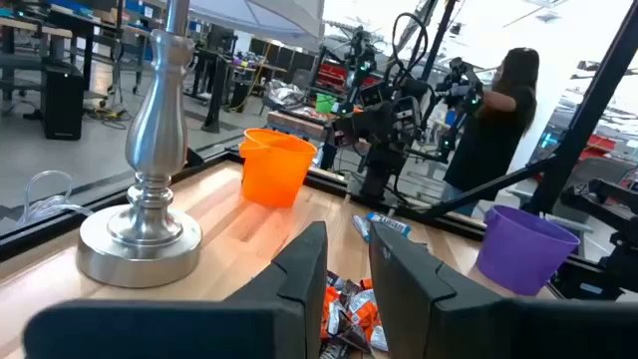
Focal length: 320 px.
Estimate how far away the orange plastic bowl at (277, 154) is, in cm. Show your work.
Physical size: about 11.7 cm
Edges: (246, 159), (303, 178)
Apparent size = sqrt((303 - 246)^2 + (178 - 159)^2) = 60 px
Distance = focal length * physical size / apparent size = 320 * 11.7 / 60 = 62.4 cm
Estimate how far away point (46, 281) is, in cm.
31.4
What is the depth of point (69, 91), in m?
2.88
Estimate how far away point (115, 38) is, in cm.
367.9
